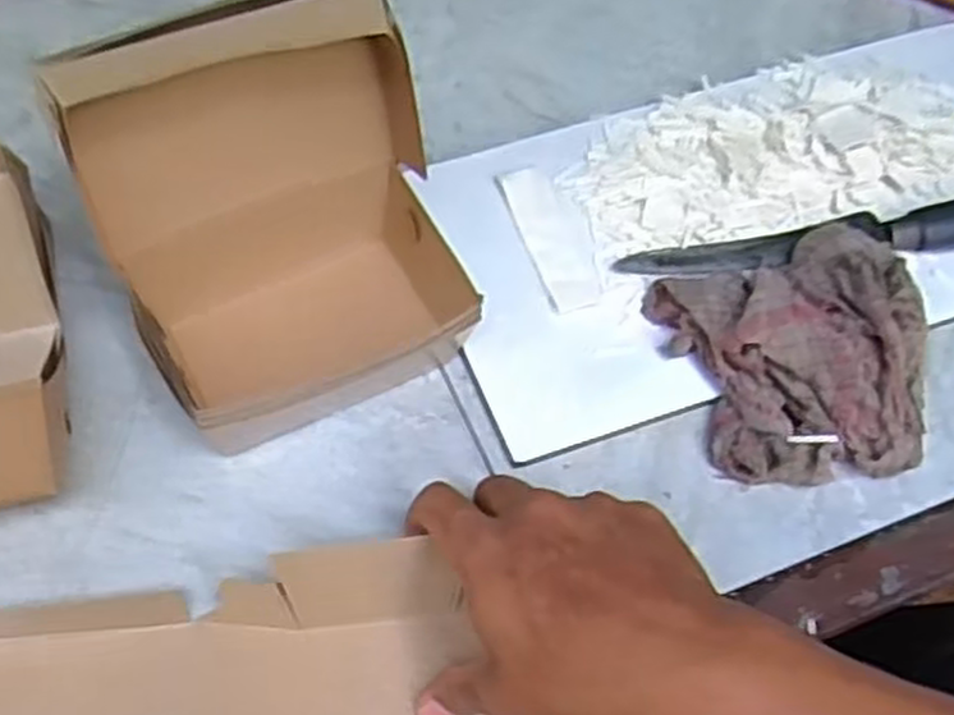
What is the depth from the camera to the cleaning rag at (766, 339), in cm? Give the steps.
Opposite edges: (642, 314), (925, 314)
Physical size parallel to the image plane ≈ 13.9 cm
Size in the image = 925 − 642 = 283 px
Focal length ≈ 980 px
Depth = focal length × physical size / size in the image = 980 × 13.9 / 283 = 48.1 cm
